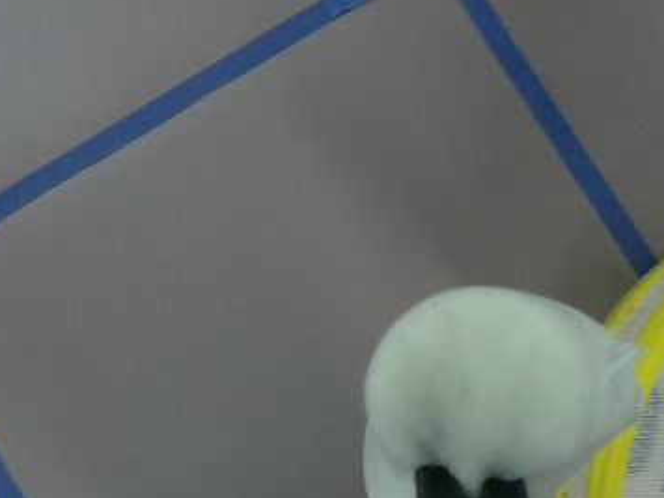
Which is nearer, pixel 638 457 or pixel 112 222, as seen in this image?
pixel 638 457

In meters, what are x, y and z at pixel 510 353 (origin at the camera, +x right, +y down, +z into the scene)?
(0.033, 0.020, 0.161)

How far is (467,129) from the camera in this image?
325mm

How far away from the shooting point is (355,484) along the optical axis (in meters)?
0.32

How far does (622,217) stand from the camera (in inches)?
12.55

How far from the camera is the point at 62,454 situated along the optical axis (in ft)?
1.07

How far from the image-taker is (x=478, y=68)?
32.7 cm

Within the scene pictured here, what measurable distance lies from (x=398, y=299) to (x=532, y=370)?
0.536 feet

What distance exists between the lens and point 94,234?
33.0cm

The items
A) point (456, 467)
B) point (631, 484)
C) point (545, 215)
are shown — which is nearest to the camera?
point (456, 467)

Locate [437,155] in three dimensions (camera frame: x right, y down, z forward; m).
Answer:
(0.040, -0.036, 0.325)

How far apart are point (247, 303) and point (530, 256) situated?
0.11 meters

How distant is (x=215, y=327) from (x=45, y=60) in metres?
0.12

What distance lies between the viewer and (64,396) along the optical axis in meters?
0.33

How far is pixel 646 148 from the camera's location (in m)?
0.32

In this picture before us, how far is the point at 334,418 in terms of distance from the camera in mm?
320

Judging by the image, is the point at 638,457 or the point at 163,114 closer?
the point at 638,457

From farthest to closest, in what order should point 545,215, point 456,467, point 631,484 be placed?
point 545,215 > point 631,484 > point 456,467

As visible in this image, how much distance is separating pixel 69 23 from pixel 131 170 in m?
0.06

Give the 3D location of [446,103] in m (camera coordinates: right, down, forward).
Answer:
(0.044, -0.056, 0.326)

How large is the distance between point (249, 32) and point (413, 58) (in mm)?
64

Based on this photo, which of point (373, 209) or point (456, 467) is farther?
point (373, 209)

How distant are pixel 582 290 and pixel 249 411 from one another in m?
0.13
